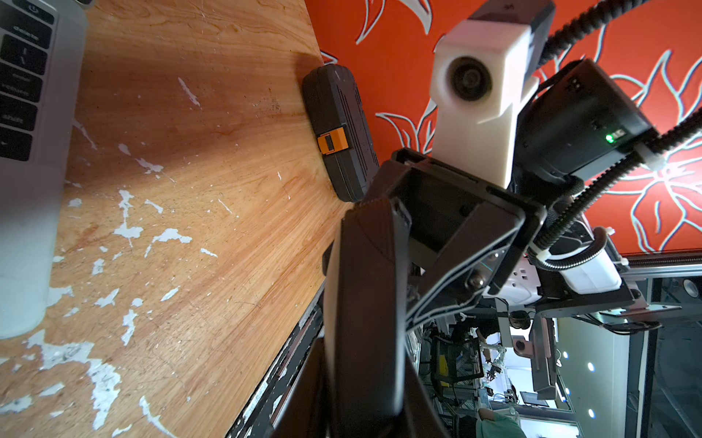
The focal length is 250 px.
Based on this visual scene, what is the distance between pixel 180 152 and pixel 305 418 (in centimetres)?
26.0

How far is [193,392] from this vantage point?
0.22 meters

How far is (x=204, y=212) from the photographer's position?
0.25 meters

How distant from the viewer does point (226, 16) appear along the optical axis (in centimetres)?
32.3

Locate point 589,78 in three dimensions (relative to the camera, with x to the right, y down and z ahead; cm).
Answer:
(14.9, -8.0, 15.6)

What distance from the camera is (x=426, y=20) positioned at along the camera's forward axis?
546 millimetres

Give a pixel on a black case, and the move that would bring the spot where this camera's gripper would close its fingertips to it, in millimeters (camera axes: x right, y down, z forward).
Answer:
(341, 136), offset (-24, -181, 358)

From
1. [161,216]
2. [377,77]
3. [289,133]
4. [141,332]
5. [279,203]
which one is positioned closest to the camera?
[141,332]

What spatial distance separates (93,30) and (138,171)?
0.11m

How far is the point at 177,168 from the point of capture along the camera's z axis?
0.23m

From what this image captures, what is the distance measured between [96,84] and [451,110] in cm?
26.1

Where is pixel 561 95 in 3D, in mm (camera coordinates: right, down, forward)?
(138, -73, 165)

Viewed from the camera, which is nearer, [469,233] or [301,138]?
[469,233]

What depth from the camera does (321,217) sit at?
1.466ft

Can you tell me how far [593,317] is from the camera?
1.542 ft

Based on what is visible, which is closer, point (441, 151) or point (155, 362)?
point (441, 151)

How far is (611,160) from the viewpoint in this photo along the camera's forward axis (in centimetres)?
16.1

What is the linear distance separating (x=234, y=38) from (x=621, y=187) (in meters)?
0.80
